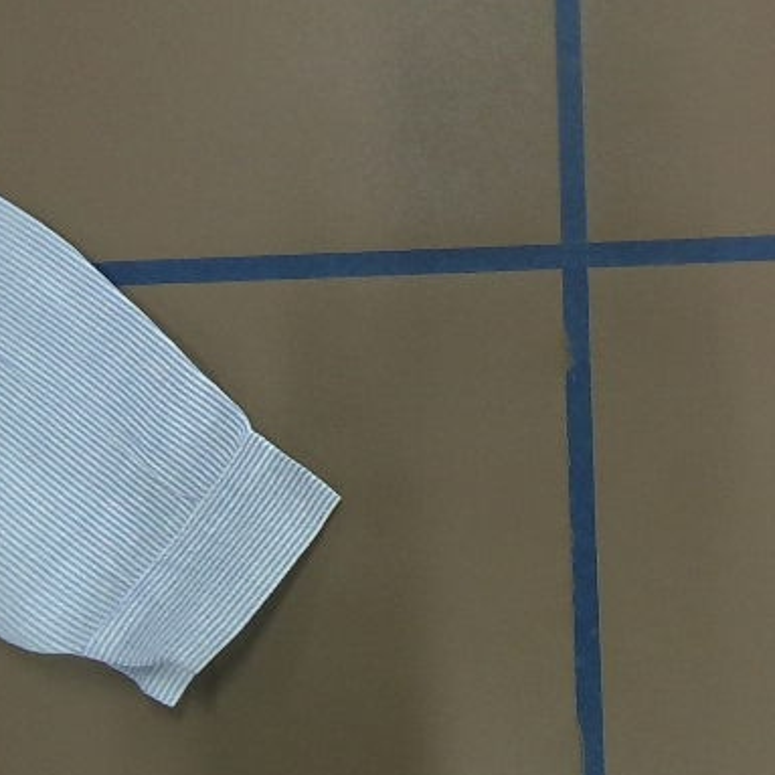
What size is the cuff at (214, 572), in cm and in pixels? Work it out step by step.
Real size ≈ 10.3 cm
Opposite edges: (133, 681), (297, 464)
Apparent size = √((297 - 133)² + (681 - 464)²) = 272 px
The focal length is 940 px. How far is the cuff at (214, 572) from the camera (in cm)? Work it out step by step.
Depth = focal length · real size / apparent size = 940 · 10.3 / 272 = 35.6 cm
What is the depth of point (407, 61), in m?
0.38
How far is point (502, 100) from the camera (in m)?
0.37
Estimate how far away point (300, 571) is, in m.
0.36
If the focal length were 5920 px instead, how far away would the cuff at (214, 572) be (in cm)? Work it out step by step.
Depth = focal length · real size / apparent size = 5920 · 10.3 / 272 = 224.2 cm
